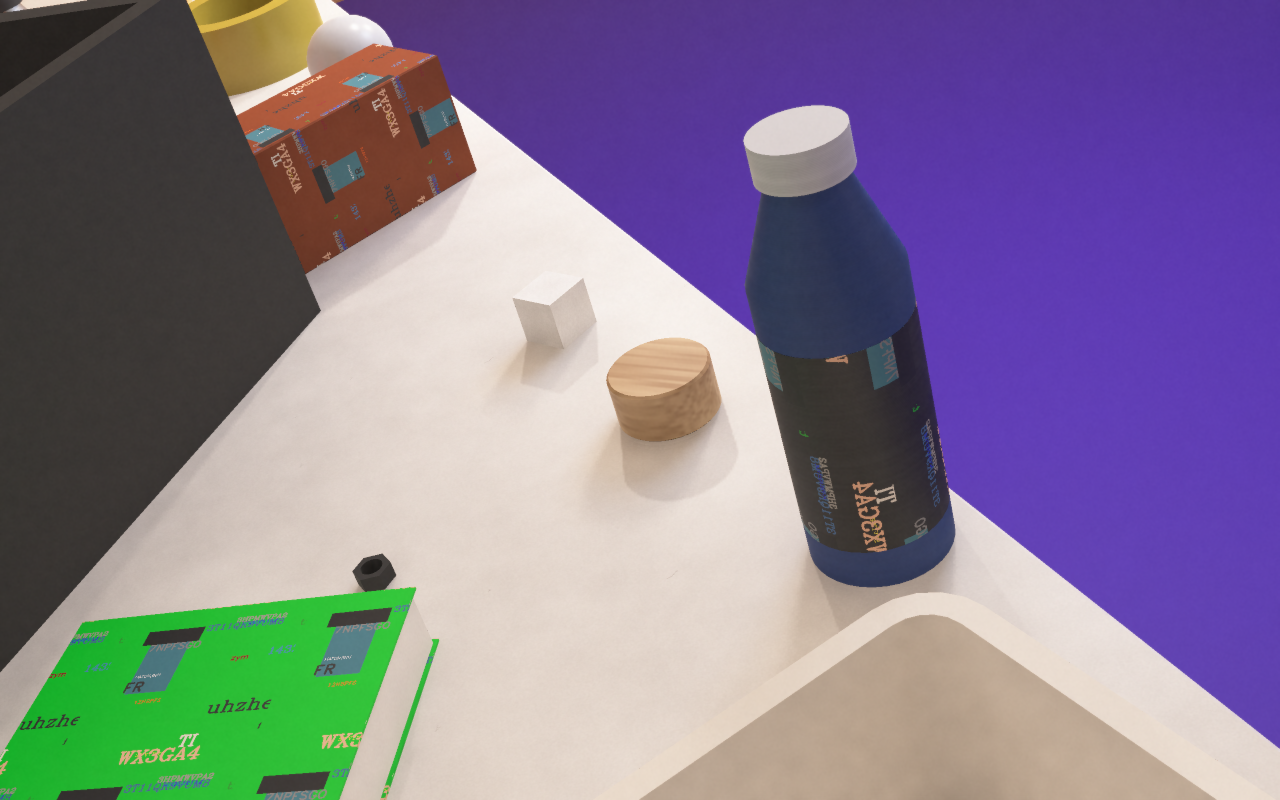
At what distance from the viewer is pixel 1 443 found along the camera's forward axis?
562mm

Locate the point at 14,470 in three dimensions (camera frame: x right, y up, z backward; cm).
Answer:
(-23.9, -2.7, -56.8)

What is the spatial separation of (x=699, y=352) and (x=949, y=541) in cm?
14.0

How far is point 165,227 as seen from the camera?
0.643 m

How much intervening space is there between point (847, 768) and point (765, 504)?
0.165m

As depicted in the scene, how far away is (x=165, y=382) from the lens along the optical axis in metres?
0.643

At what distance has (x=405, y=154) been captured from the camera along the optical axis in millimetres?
803

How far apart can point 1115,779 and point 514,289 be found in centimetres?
43.7

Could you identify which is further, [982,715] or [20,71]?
[20,71]

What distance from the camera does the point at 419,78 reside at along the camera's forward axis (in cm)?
79.6

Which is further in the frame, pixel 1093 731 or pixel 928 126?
pixel 928 126

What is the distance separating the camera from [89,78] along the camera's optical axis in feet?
1.978

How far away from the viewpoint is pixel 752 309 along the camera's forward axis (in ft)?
1.447

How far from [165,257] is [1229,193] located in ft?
4.923

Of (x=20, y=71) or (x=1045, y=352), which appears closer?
(x=20, y=71)

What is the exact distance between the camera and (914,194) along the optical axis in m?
2.007

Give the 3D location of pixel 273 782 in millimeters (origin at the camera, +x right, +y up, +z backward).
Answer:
(-108, -113, -439)
